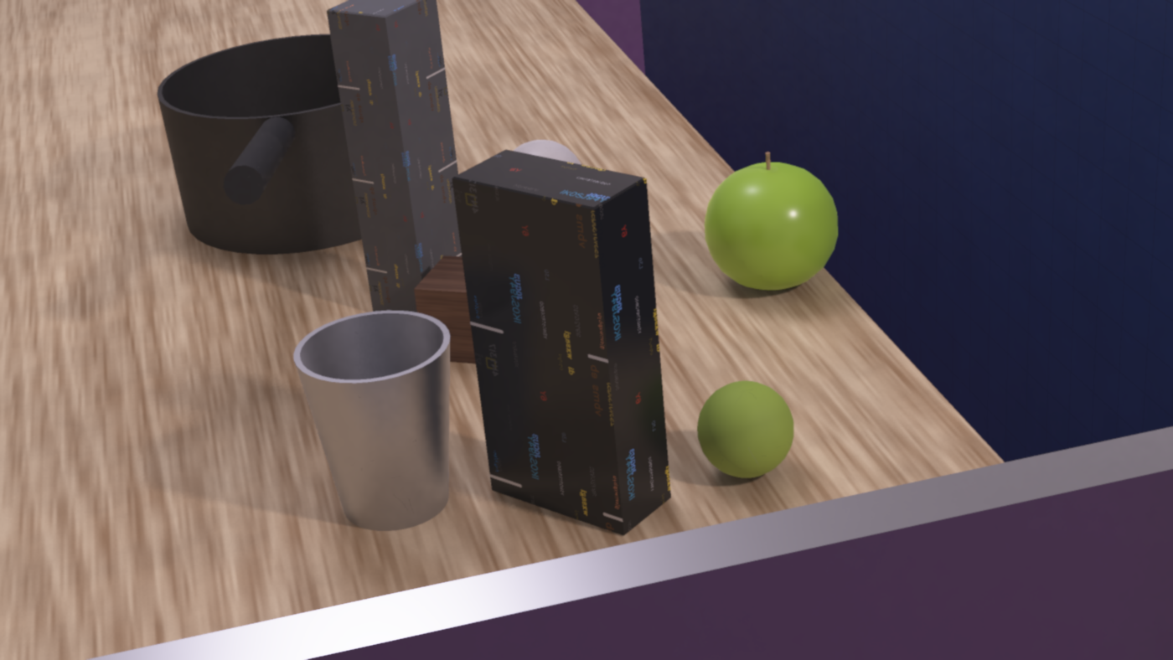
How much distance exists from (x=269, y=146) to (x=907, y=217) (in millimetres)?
921

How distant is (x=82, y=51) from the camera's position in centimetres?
164.6

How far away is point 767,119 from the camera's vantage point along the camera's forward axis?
7.306 feet

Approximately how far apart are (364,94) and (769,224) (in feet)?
0.79

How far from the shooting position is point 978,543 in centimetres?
49.2

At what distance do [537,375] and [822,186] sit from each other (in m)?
0.29

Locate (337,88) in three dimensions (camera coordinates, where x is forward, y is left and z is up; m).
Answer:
(1.317, 0.178, 0.173)

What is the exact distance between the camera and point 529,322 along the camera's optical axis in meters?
0.84

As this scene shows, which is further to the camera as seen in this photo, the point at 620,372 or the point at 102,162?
the point at 102,162

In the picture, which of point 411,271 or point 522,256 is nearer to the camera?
point 522,256

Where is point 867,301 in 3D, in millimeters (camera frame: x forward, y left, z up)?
(1997, -305, 30)

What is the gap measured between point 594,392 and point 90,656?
0.25m

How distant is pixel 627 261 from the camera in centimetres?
81.9

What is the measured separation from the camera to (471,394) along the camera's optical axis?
3.296 feet

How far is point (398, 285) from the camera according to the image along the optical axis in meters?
1.08

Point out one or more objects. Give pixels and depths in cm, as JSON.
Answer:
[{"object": "pot", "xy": [309, 140], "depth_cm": 116.6}]

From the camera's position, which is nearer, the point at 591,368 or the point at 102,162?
the point at 591,368

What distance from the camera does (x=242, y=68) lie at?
1301 mm
